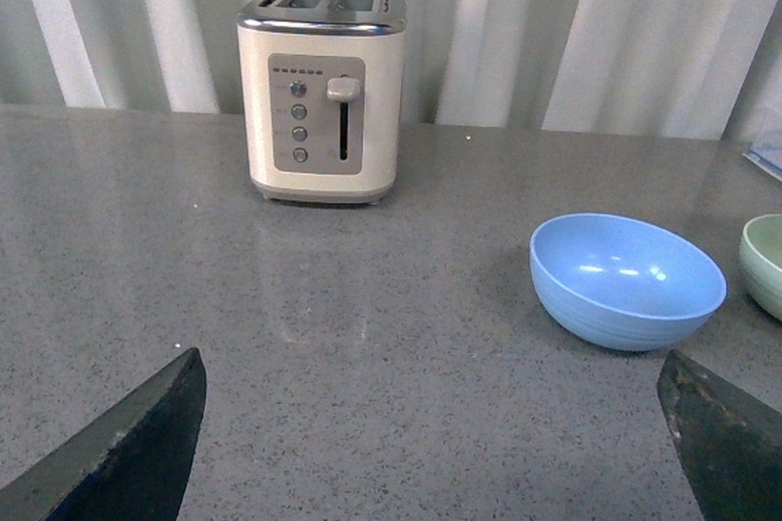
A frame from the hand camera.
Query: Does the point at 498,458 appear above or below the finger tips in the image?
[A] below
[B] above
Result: [A] below
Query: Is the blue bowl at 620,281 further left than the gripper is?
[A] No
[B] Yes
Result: [A] No
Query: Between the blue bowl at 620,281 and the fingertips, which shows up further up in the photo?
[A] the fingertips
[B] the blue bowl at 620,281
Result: [B] the blue bowl at 620,281
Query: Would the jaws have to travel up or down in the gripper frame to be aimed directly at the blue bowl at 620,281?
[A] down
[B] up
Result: [A] down
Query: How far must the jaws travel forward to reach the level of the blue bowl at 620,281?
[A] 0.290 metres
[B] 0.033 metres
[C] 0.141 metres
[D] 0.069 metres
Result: [A] 0.290 metres
